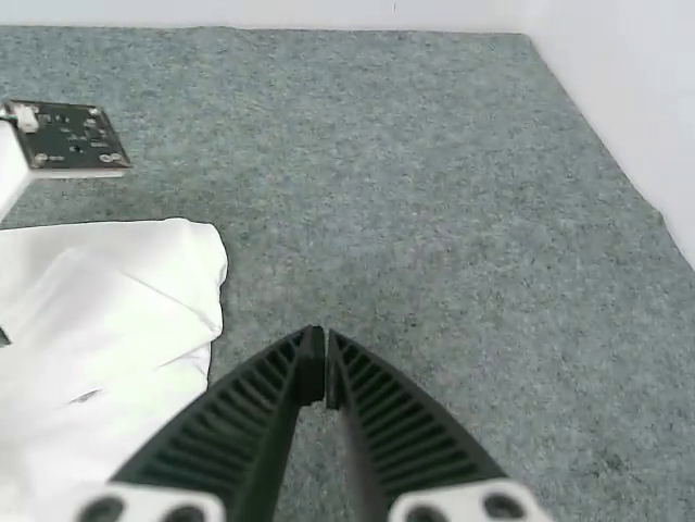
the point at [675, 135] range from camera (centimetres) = 46.5
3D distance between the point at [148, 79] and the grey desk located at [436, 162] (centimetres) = 27.4
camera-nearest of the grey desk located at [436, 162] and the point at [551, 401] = point at [551, 401]
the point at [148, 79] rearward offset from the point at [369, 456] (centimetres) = 35.7
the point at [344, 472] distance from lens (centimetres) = 30.6
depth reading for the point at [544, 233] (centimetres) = 44.4
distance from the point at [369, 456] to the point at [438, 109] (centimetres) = 46.2
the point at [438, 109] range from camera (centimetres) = 50.3
